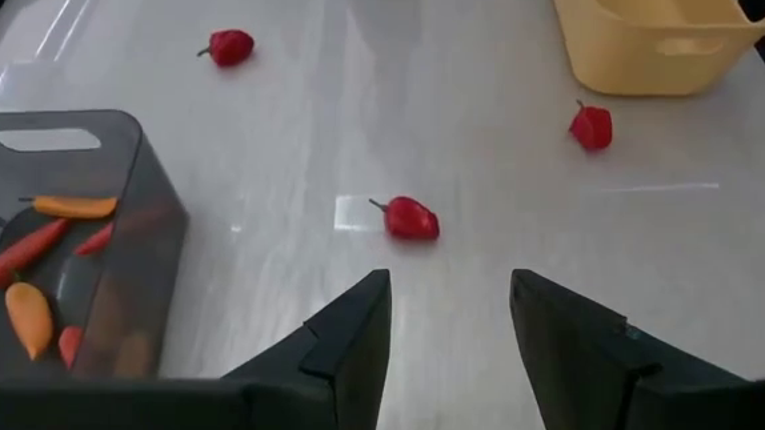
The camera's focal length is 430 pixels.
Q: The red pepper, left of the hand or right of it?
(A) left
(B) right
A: A
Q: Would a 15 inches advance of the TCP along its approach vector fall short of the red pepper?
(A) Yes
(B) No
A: B
